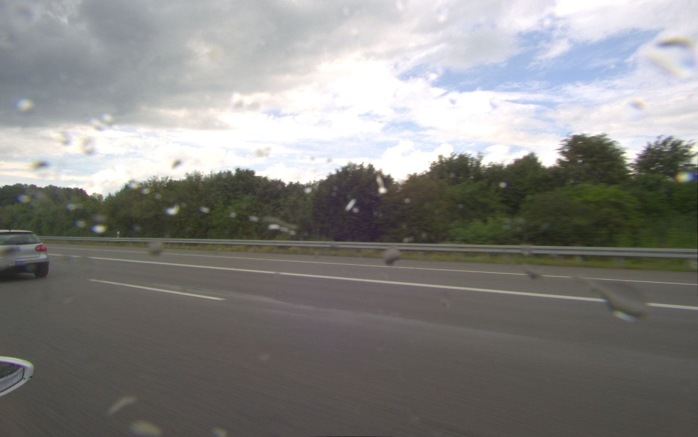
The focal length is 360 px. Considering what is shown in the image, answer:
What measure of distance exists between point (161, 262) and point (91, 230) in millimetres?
51667

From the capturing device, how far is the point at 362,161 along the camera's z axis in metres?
33.5

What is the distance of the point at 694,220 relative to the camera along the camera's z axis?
26053 mm

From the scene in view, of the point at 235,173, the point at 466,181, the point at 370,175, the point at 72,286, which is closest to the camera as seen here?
the point at 72,286

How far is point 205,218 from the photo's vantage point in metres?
43.6

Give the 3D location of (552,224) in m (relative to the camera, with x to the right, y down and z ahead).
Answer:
(13.00, -0.07, 22.90)

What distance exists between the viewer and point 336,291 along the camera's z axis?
8.46 meters

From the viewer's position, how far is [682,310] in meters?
6.52

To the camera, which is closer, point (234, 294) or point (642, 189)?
point (234, 294)

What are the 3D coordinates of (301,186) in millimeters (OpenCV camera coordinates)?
(-6600, -5087, 48627)

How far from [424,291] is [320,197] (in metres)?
24.6

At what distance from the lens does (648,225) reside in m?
23.7

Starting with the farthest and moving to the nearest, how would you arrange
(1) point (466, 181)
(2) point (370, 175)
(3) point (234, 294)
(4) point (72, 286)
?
(1) point (466, 181)
(2) point (370, 175)
(4) point (72, 286)
(3) point (234, 294)

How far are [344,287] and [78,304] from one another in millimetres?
5628

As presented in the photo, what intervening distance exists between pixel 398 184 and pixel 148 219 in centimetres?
3175

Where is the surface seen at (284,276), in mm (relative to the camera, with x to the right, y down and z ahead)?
(-2039, 1542, 11141)

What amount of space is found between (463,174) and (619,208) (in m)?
14.6

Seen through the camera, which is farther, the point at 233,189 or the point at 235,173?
the point at 235,173

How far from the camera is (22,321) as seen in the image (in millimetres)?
5824

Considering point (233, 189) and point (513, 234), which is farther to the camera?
point (233, 189)

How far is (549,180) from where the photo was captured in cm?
3514

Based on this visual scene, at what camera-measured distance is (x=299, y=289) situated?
8.85m

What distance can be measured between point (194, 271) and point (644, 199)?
2993cm
